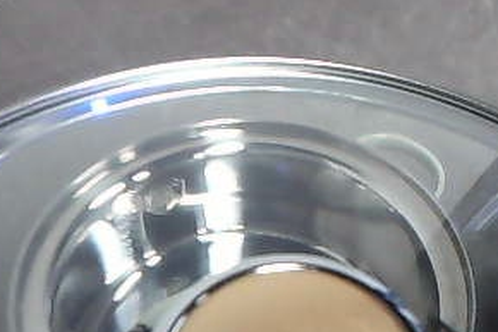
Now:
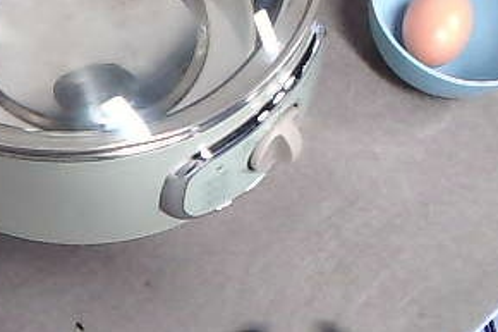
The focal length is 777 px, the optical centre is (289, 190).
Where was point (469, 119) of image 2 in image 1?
out of view
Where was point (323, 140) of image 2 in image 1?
out of view
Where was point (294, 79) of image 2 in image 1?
out of view
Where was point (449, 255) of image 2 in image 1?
out of view
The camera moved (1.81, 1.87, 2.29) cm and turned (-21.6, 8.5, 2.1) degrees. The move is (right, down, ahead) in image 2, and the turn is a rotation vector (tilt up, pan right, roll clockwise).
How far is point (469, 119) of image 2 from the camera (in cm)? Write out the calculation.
Match in image 1: out of view, so can't triangulate
Depth ~ 50.8 cm
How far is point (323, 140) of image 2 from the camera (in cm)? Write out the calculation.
Match in image 1: out of view, so can't triangulate
Depth ~ 48.9 cm
